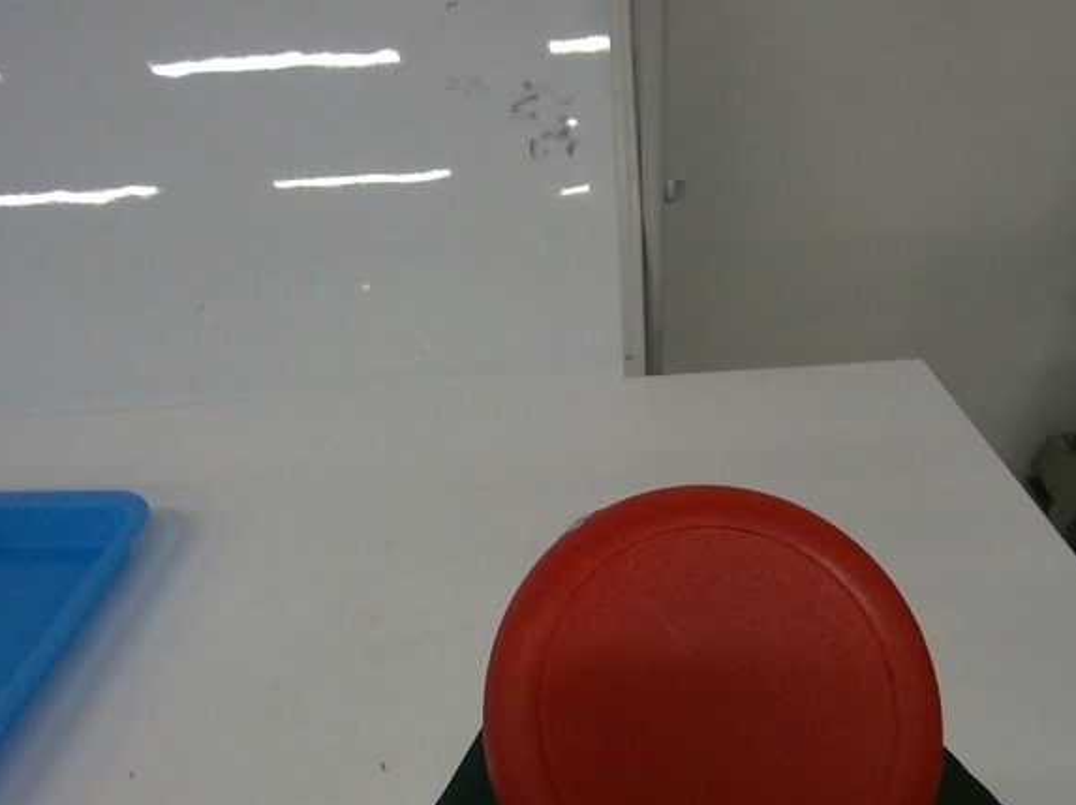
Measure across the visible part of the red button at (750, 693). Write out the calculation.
True size ≈ 3.9 cm
Opposite edges: (485, 693), (939, 693)
Size in the image = 939 - 485 = 454 px
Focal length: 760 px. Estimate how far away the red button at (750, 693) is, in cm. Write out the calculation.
Distance = focal length · true size / size in the image = 760 · 3.9 / 454 = 6.5 cm
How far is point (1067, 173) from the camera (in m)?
0.92
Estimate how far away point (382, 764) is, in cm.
38.7
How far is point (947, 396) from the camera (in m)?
0.63
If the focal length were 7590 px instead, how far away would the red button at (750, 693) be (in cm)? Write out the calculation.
Distance = focal length · true size / size in the image = 7590 · 3.9 / 454 = 65.2 cm
